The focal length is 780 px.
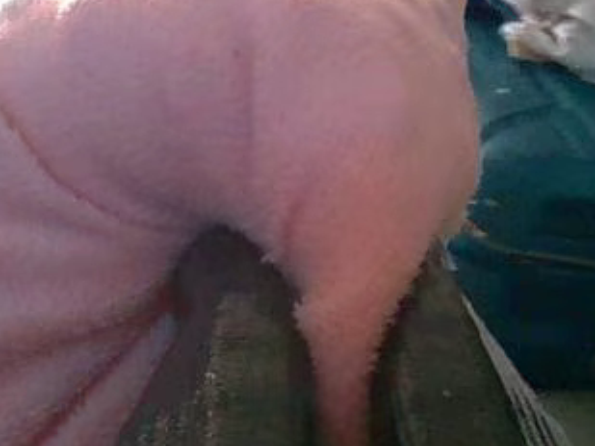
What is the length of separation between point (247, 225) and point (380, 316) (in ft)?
0.072

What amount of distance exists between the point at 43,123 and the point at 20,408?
0.112ft

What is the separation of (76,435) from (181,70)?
0.044 meters

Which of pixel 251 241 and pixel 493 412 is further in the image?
pixel 251 241

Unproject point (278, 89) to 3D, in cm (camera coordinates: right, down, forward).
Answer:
(-0.2, -1.4, 8.1)

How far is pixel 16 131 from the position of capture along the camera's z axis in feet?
0.310

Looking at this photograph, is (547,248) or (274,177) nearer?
(274,177)

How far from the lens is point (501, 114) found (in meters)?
0.631

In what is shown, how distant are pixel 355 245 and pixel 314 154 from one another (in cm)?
1.1

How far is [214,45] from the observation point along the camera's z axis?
85 mm

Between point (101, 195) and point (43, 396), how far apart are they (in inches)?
0.98

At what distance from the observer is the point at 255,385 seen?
6.3cm

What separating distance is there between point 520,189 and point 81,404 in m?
0.541

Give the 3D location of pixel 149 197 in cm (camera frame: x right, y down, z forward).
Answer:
(-1.8, -0.3, 9.2)

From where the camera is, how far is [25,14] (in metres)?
0.101

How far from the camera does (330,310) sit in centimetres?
7.0

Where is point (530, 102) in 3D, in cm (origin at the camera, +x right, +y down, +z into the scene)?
(19.0, -9.9, 65.0)

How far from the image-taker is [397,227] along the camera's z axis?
0.239ft

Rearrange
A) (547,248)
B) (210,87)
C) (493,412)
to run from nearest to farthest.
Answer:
(493,412) < (210,87) < (547,248)

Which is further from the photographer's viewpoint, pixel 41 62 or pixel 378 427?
pixel 41 62

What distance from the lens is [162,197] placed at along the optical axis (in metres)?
0.091

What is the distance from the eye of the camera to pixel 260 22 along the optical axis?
85mm

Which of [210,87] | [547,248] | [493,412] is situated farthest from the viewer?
[547,248]
